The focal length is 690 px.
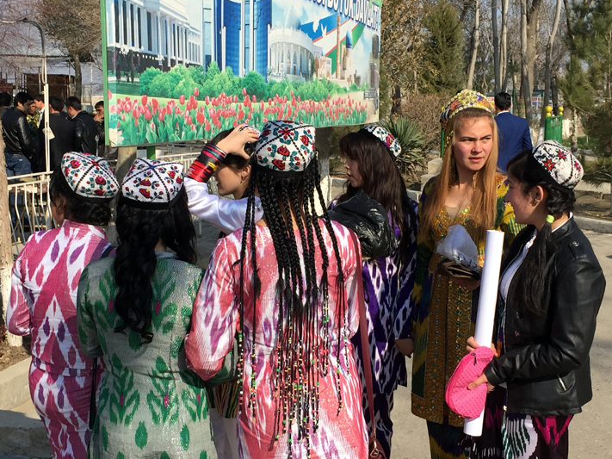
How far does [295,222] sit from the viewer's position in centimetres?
216

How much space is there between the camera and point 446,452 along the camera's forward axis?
3.11 m

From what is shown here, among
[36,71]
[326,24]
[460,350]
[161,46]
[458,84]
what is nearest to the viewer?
[460,350]

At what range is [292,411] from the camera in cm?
212

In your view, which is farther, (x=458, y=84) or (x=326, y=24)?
(x=458, y=84)

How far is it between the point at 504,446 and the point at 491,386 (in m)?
0.25

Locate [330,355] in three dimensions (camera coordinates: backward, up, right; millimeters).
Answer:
(-2200, -404, 80)

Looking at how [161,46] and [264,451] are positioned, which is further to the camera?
[161,46]

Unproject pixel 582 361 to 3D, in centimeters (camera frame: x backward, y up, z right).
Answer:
(-231, -44, 93)

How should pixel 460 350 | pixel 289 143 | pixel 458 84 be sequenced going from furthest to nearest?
pixel 458 84, pixel 460 350, pixel 289 143

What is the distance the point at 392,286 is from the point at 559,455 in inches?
40.9

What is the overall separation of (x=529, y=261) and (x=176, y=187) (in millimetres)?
1251

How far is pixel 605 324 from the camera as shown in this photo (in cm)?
642

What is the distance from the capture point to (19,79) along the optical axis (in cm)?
3572

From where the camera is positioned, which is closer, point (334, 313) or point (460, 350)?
point (334, 313)

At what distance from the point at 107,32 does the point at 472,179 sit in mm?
2478

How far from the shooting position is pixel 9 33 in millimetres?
29119

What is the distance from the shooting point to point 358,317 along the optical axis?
2.37 metres

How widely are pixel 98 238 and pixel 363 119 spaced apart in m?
9.11

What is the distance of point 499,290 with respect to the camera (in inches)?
103

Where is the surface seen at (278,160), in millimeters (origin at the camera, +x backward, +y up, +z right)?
(-2117, 212, -85)

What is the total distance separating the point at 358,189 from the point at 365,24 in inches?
342

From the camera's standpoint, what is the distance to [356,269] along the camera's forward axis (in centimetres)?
228
